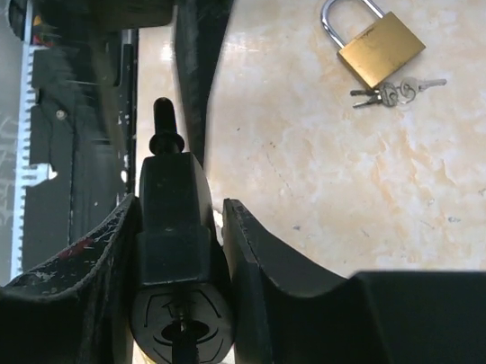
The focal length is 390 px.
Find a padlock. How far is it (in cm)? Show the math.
Position in the image: (382, 48)
Opposite edges: (341, 58), (386, 13)
Size in pixels = sqrt((386 - 341)^2 + (58 - 13)^2) = 64 px
Physical size ≈ 6.1 cm
Depth = focal length * physical size / size in pixels = 390 * 6.1 / 64 = 37.2 cm
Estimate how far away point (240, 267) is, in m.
0.098
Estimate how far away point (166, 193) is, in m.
0.111
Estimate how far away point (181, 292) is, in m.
0.091
